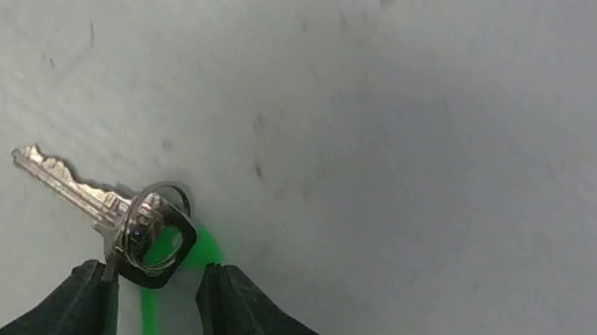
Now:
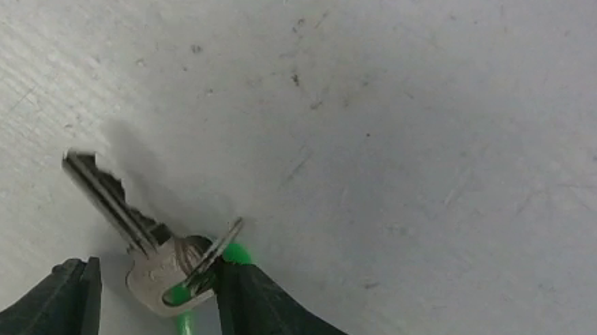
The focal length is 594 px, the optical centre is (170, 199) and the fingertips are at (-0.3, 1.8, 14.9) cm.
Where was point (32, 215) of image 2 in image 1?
[23, 294]
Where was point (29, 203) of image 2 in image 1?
[20, 282]
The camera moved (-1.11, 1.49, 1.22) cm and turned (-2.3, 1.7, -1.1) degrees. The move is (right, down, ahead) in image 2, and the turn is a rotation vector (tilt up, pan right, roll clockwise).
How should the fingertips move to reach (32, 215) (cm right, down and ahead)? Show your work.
Match in image 1: (23, 294)
Lens distortion: small
Without the rotation = (23, 294) rotated by (2.3, -1.7, 1.1) degrees = (3, 267)
Parallax in y = 267 - 215 = 52 px
Pixels from centre = 267 - 199 = 68 px
Depth = (focal length * move down - pixels from centre * move ahead) / parallax = (594 * 1.49 - 68 * 1.22) / 52 = (885.06 - 82.96) / 52 = 802.1 / 52 = 15.4 cm
Right of the camera = (x - centre x) * depth / focal length = (32 - 170) * 15.4 / 594 = -3.6 cm
Down from the camera = (y - centre y) * depth / focal length = (215 - 199) * 15.4 / 594 = 0.4 cm
From the fingertips = (right, down, depth) - fingertips = (-3.6, 0.4, 15.4) - (-0.3, 1.8, 14.9) = (-3.3, -1.4, 0.5) cm
Would closing now pinch that exact spot? maybe
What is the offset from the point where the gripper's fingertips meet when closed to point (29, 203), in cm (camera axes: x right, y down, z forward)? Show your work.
Match in image 1: (20, 282)
Lens distortion: small
Without the rotation = (20, 282) rotated by (2.3, -1.7, 1.1) degrees = (1, 255)
Parallax in y = 255 - 203 = 52 px
Pixels from centre = 255 - 199 = 56 px
Depth = (focal length * move down - pixels from centre * move ahead) / parallax = (594 * 1.49 - 56 * 1.22) / 52 = (885.06 - 68.32) / 52 = 816.74 / 52 = 15.7 cm
Right of the camera = (x - centre x) * depth / focal length = (29 - 170) * 15.7 / 594 = -3.7 cm
Down from the camera = (y - centre y) * depth / focal length = (203 - 199) * 15.7 / 594 = 0.1 cm
From the fingertips = (right, down, depth) - fingertips = (-3.7, 0.1, 15.7) - (-0.3, 1.8, 14.9) = (-3.4, -1.7, 0.8) cm
Would closing now pinch that exact spot? no
